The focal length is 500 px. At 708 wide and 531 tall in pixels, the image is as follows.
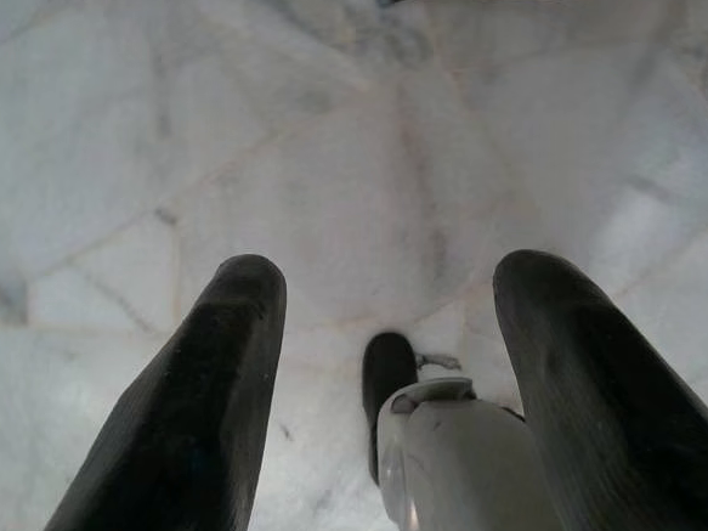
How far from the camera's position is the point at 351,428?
25.78 inches

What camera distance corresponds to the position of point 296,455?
0.65 metres

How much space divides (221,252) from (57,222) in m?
0.23

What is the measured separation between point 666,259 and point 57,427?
2.796ft

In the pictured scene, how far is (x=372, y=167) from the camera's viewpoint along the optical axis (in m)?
0.68

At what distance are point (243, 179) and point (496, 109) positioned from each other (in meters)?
0.36

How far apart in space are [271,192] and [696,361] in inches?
24.47

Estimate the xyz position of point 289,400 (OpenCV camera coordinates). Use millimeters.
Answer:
(-84, 176, 656)

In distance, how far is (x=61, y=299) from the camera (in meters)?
0.67

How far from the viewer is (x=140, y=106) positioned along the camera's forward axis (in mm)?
686

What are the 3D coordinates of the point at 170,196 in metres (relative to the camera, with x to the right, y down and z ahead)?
(-0.249, -0.095, 0.676)

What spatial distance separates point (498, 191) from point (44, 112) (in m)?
0.64

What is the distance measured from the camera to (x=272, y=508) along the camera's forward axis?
650mm

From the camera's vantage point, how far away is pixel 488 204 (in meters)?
0.68

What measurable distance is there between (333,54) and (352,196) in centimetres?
20.4

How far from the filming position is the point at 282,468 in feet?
2.14

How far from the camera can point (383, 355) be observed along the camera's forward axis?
2.102 ft

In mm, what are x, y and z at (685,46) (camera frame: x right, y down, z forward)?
(504, -333, 739)
